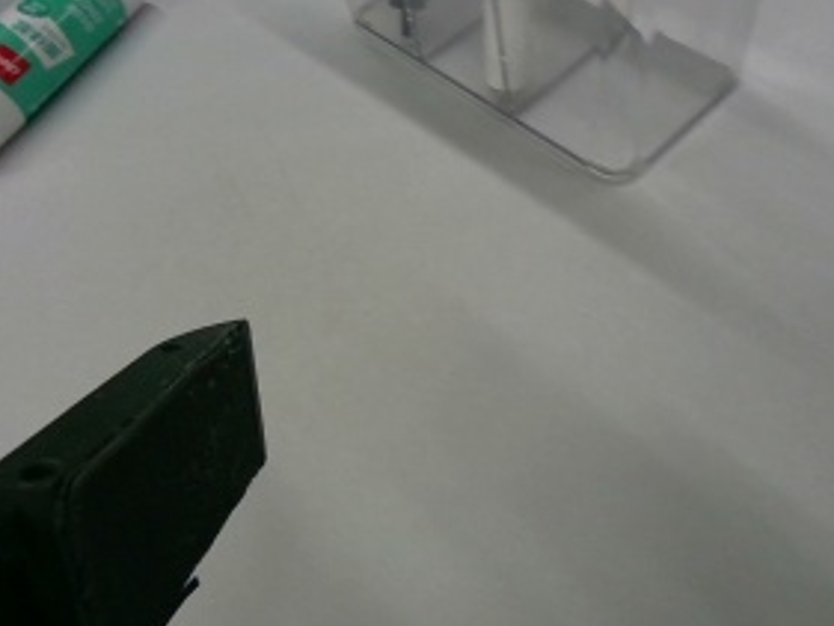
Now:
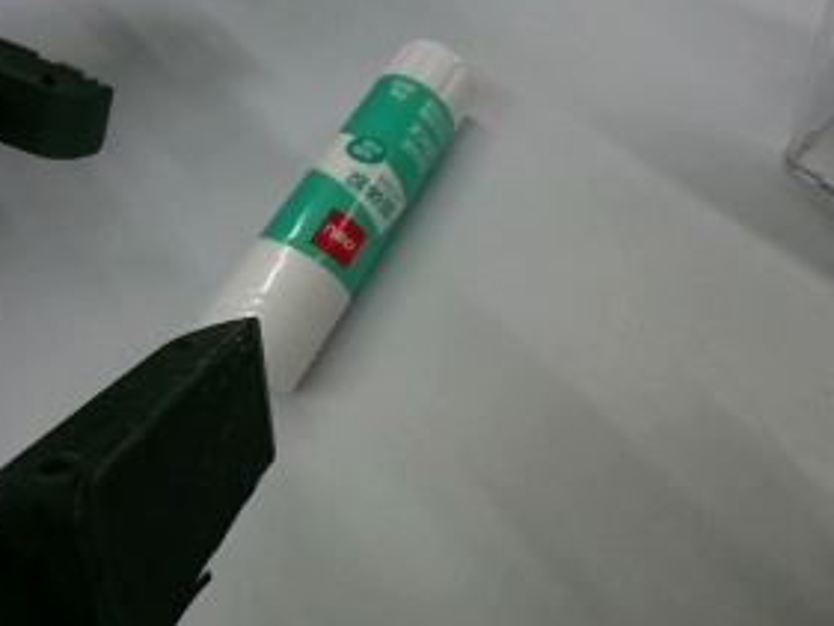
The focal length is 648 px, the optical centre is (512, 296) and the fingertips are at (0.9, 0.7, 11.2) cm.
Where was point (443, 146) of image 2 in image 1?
[113, 18]
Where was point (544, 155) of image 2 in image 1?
[195, 25]
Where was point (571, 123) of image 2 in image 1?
[220, 3]
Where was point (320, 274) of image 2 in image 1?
out of view
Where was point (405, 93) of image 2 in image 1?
out of view
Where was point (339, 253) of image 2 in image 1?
[5, 75]
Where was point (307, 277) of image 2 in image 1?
out of view
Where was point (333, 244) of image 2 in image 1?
[0, 68]
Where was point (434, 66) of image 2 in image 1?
out of view
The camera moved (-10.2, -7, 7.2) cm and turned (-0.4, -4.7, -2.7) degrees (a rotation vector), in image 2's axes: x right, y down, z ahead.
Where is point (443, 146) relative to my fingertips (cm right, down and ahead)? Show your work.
Same point in image 1: (113, 18)
Lens distortion: small
Without the rotation = (113, 18) rotated by (0.4, 4.7, 2.7) degrees = (195, 9)
Shift in x = 195 - 443 = -248 px
Pixels from centre = 195 - 512 = -317 px
Depth = (focal length · move right - pixels from centre · move ahead) / shift = (648 · (-10.2) - (-317) · 7.2) / (-248) = (-6609.6 - (-2282.4)) / (-248) = -4327.2 / (-248) = 17.4 cm
Right of the camera = (x - centre x) · depth / focal length = (443 - 512) · 17.4 / 648 = -1.9 cm
Down from the camera = (y - centre y) · depth / focal length = (146 - 296) · 17.4 / 648 = -4.0 cm
From the fingertips = (right, down, depth) - fingertips = (-1.9, -4.0, 17.4) - (0.9, 0.7, 11.2) = (-2.8, -4.7, 6.2) cm
Would closing now pinch that exact spot? no
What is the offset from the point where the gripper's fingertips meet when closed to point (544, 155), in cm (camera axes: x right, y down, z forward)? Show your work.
Same point in image 1: (195, 25)
Lens distortion: small
Without the rotation = (195, 25) rotated by (0.4, 4.7, 2.7) degrees = (270, 16)
Shift in x = 270 - 544 = -274 px
Pixels from centre = 270 - 512 = -242 px
Depth = (focal length · move right - pixels from centre · move ahead) / shift = (648 · (-10.2) - (-242) · 7.2) / (-274) = (-6609.6 - (-1742.4)) / (-274) = -4867.2 / (-274) = 17.8 cm
Right of the camera = (x - centre x) · depth / focal length = (544 - 512) · 17.8 / 648 = 0.9 cm
Down from the camera = (y - centre y) · depth / focal length = (155 - 296) · 17.8 / 648 = -3.9 cm
From the fingertips = (right, down, depth) - fingertips = (0.9, -3.9, 17.8) - (0.9, 0.7, 11.2) = (0.0, -4.6, 6.6) cm
Would closing now pinch that exact spot? no
